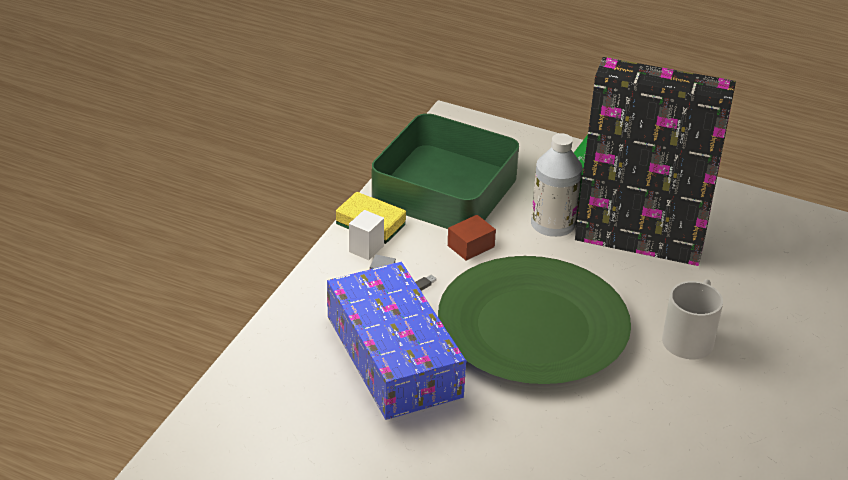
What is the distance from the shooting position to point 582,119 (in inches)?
146.27

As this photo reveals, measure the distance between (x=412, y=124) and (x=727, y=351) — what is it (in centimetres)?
63.5

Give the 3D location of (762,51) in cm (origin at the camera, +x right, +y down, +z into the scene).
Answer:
(98.0, -54.6, 402.7)

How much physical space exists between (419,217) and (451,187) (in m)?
0.10

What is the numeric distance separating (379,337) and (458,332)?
0.14 m

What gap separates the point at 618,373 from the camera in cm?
187.3

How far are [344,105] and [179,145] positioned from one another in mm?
462

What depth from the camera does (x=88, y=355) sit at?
2.94 m

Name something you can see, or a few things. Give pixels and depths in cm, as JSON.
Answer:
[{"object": "sponge", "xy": [375, 207], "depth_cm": 210.2}, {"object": "box", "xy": [395, 340], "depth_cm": 181.1}]

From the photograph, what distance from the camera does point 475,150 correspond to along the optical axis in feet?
7.36

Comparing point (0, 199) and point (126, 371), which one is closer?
point (126, 371)

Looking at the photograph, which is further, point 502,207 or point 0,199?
point 0,199

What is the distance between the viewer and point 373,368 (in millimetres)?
1788

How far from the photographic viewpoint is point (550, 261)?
6.648 ft

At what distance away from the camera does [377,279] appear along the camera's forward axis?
1.91 meters

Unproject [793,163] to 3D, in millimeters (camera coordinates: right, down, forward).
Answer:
(952, -197, 3583)

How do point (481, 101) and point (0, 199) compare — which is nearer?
point (0, 199)

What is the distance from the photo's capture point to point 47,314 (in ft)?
9.97
